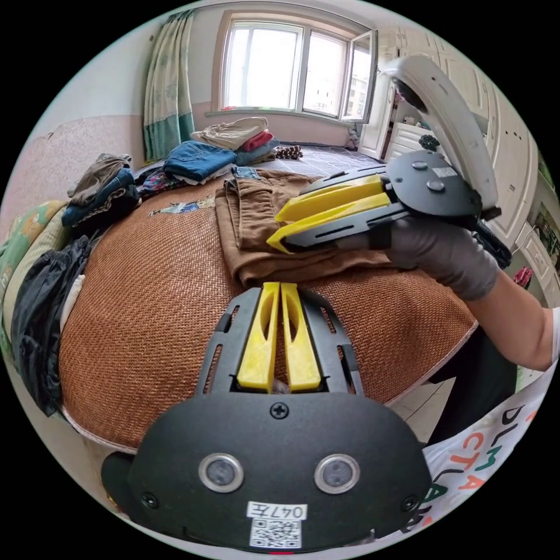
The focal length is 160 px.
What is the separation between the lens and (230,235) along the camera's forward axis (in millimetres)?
232

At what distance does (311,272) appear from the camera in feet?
0.73

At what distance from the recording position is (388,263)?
0.23 m

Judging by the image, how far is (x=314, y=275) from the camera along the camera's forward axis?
22.2 cm
